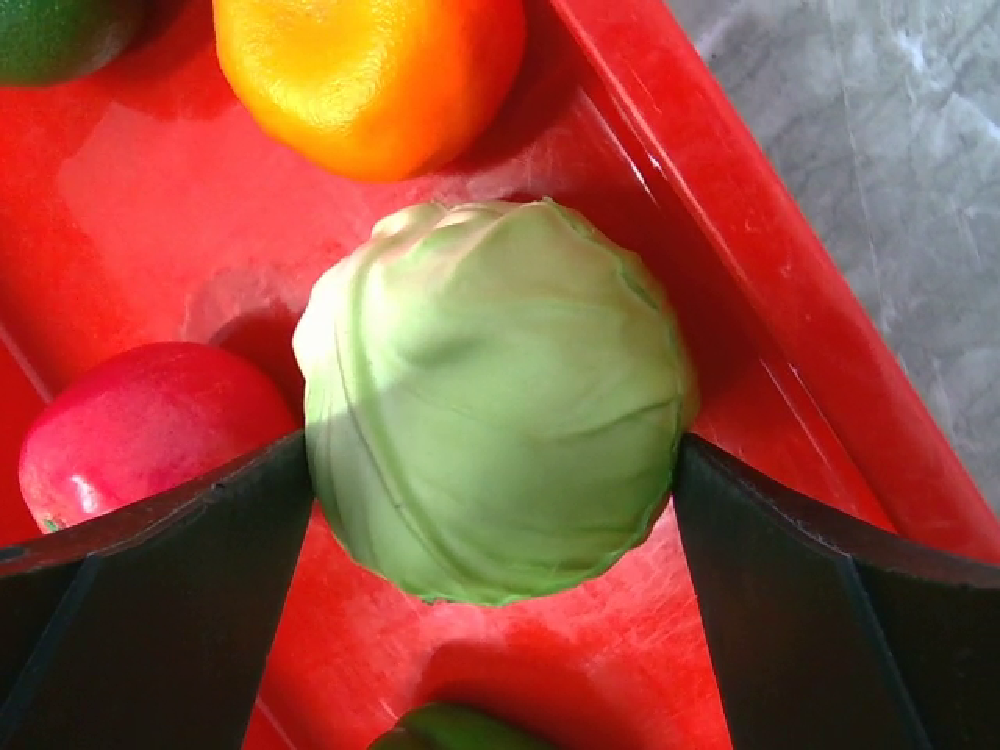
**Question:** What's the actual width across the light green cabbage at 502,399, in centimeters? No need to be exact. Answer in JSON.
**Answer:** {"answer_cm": 9}

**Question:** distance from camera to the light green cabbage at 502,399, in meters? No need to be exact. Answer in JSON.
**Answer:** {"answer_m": 0.12}

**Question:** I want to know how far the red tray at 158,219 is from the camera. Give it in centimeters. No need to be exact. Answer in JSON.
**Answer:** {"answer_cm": 22}

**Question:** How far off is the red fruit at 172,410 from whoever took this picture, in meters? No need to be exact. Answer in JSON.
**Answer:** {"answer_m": 0.17}

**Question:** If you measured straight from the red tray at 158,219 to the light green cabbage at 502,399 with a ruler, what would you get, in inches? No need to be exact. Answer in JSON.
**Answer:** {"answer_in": 7}

